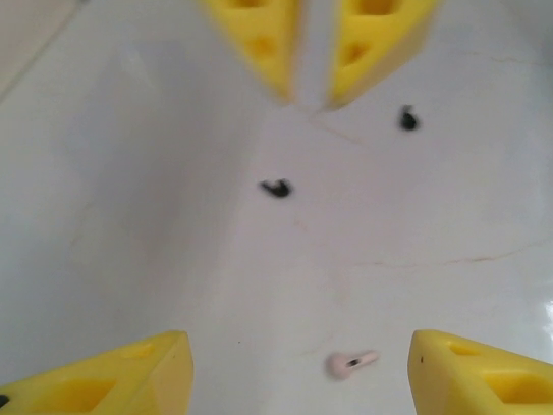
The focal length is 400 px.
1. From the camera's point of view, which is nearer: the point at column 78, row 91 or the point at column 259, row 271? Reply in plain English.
The point at column 259, row 271, it seems.
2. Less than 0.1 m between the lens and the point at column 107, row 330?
No
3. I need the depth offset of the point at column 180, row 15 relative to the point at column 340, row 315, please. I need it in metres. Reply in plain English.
The point at column 180, row 15 is 0.299 m farther back.
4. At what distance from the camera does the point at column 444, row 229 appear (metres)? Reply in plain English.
Depth: 0.312 m.
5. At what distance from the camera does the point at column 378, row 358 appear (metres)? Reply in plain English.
0.270 m or so.
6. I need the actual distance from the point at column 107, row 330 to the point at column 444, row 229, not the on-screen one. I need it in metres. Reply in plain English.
I get 0.280 m.
